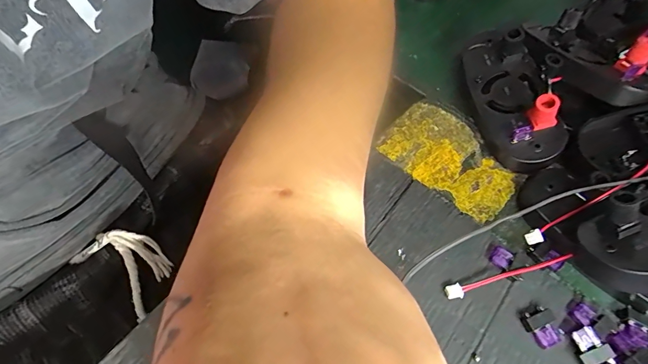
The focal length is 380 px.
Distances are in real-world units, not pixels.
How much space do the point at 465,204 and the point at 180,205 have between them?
235mm

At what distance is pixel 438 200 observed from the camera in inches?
9.77

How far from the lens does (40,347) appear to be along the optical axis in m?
0.280

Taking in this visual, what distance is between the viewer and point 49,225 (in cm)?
27.4

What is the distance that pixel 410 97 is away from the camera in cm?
31.8

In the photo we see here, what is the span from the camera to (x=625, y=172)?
0.239 metres

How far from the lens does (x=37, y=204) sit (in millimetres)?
268

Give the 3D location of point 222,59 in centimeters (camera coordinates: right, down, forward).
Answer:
(-35.9, -43.6, 133.6)

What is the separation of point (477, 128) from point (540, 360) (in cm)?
15.8

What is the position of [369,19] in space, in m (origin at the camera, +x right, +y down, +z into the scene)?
(0.027, -0.098, 0.228)

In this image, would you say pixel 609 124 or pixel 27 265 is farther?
pixel 27 265

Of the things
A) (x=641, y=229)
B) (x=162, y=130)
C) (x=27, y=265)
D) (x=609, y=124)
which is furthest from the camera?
(x=162, y=130)

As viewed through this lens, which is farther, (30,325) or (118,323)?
(118,323)

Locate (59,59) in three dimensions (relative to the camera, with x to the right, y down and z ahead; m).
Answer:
(-0.160, -0.075, 0.229)

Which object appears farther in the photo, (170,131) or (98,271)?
(170,131)

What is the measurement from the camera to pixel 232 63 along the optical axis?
4.323ft

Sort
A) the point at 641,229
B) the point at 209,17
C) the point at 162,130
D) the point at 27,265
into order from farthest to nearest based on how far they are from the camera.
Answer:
the point at 209,17 → the point at 162,130 → the point at 27,265 → the point at 641,229

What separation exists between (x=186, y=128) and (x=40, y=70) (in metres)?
0.142

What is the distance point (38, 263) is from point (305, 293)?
29.4 cm

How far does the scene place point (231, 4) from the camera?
0.241 metres

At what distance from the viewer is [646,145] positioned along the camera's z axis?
0.243 m

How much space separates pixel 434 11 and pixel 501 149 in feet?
0.560

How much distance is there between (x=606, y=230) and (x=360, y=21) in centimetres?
18.4
